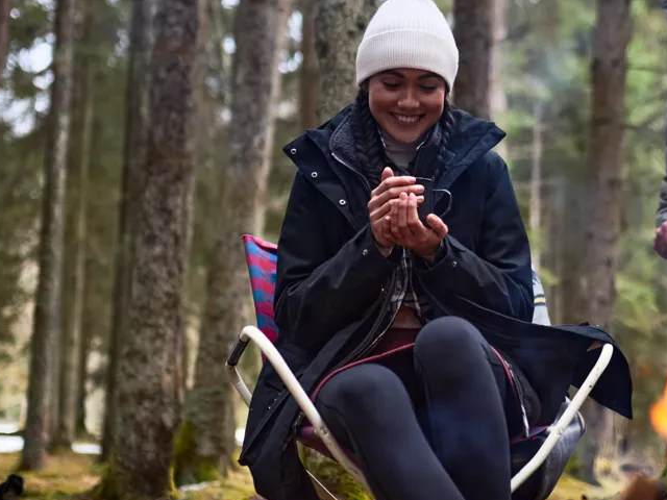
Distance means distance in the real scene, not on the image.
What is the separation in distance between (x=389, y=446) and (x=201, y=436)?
461cm

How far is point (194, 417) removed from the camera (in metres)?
6.65

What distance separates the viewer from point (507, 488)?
2121 mm

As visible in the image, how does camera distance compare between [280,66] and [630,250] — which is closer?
[280,66]

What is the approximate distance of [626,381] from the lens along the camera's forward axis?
252 cm

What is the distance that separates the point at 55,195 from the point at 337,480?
671 cm

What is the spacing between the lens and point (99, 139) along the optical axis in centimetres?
1481

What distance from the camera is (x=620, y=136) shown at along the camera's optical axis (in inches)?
355

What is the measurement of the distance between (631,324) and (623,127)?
714 cm

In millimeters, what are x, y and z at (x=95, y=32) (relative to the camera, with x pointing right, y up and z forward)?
(-3307, 3042, 14644)

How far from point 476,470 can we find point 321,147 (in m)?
1.02

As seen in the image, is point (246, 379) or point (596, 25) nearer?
point (596, 25)

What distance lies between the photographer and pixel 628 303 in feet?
51.2

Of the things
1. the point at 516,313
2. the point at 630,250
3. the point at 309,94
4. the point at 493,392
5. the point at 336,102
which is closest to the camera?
the point at 493,392

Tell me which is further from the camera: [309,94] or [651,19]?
[651,19]

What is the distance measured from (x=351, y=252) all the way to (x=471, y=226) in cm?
39

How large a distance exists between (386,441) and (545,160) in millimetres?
19738

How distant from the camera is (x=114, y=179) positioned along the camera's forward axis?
1472 centimetres

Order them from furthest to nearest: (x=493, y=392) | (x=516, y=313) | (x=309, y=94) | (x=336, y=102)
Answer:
(x=309, y=94) → (x=336, y=102) → (x=516, y=313) → (x=493, y=392)

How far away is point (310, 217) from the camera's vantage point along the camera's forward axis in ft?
8.95

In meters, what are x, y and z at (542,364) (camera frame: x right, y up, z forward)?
(0.52, -0.29, 2.46)

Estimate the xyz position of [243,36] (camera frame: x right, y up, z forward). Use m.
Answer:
(-0.68, 1.63, 7.84)

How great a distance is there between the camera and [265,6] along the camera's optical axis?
7.72 m
